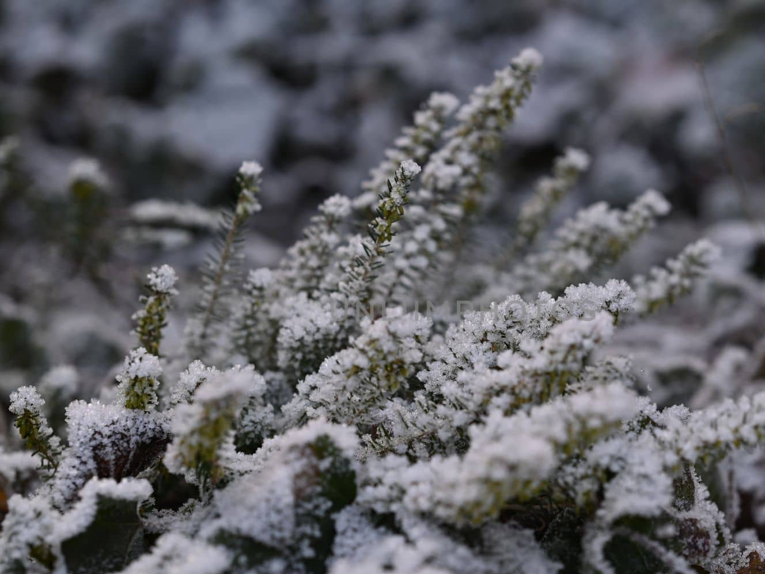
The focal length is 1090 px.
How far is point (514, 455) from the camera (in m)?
0.283
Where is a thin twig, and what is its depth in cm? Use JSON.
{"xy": [724, 142], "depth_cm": 50.7}
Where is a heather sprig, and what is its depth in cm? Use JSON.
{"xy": [224, 260], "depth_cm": 40.5}
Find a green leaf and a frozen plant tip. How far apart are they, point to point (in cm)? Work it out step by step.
Green leaf: at (103, 544), depth: about 32.0 cm
Frozen plant tip: at (35, 427), depth: about 35.0 cm
Gap across the image: about 4.5 cm
Depth gap = 35.0 - 32.0 = 3.0 cm
Straight-line distance = sqrt(gap across the image^2 + depth gap^2) = sqrt(4.5^2 + 3.0^2) = 5.4 cm
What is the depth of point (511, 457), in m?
0.283
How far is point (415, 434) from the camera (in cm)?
34.0
